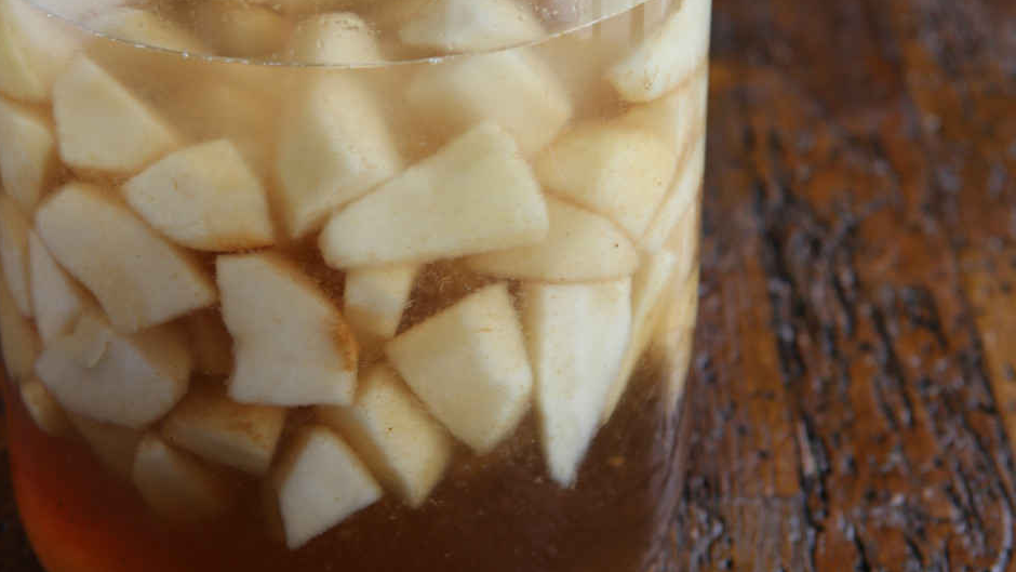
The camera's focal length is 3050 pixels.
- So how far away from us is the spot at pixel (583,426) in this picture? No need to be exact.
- 66 cm.
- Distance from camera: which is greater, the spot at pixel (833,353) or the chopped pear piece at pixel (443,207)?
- The spot at pixel (833,353).
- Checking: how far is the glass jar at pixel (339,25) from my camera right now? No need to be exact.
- 61 cm.
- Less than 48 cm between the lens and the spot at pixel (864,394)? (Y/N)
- N.
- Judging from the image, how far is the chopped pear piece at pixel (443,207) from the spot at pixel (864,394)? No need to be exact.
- 20 cm.
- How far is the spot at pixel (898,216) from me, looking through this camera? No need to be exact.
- 86 cm.
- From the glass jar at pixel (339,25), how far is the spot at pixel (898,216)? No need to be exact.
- 30 cm.
